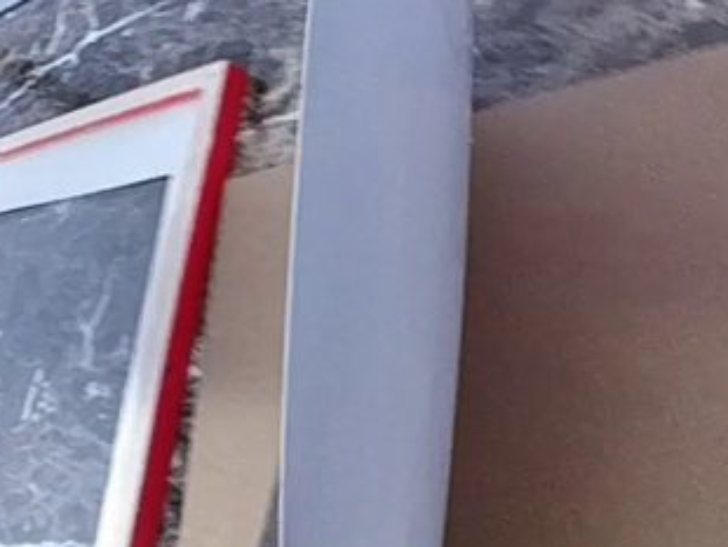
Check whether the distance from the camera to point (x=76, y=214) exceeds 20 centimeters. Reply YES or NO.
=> YES
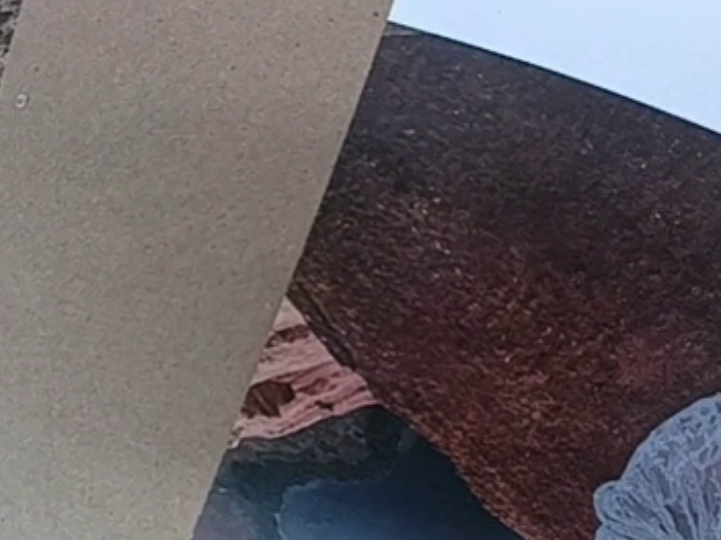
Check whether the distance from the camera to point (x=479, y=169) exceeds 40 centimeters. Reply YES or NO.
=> NO
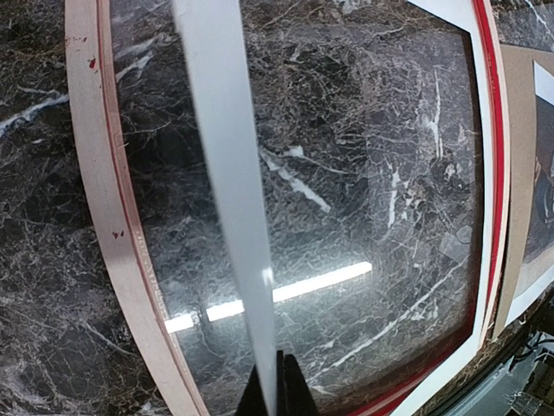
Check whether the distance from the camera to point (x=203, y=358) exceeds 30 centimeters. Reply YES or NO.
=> NO
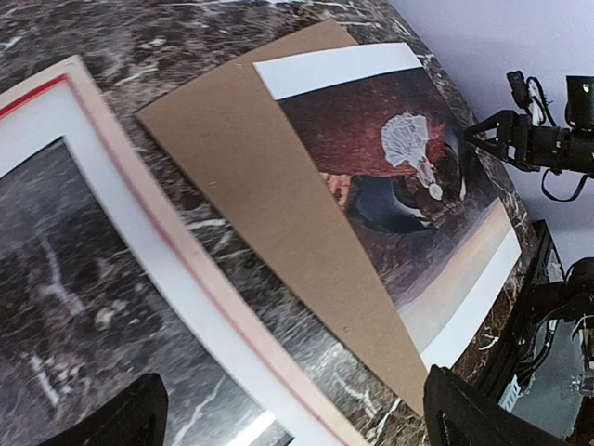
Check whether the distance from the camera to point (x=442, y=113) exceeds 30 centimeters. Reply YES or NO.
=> YES
